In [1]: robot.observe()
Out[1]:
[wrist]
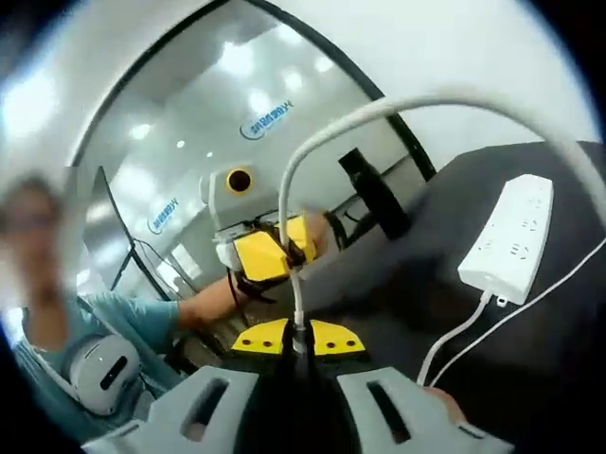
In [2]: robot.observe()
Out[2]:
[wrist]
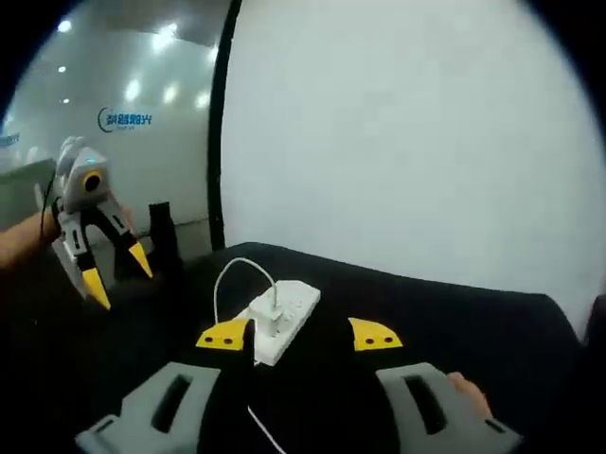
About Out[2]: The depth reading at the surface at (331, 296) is 425mm.
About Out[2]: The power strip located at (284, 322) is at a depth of 297mm.
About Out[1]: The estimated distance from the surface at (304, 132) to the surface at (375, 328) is 724mm.
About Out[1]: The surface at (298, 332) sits 103mm from the camera.
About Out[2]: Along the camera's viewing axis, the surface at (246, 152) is 750mm out.
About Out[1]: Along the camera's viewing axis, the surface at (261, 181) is 204mm out.
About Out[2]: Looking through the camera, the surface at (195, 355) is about 60mm away.
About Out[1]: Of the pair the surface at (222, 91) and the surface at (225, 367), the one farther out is the surface at (222, 91).
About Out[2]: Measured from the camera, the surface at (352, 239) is 590mm away.
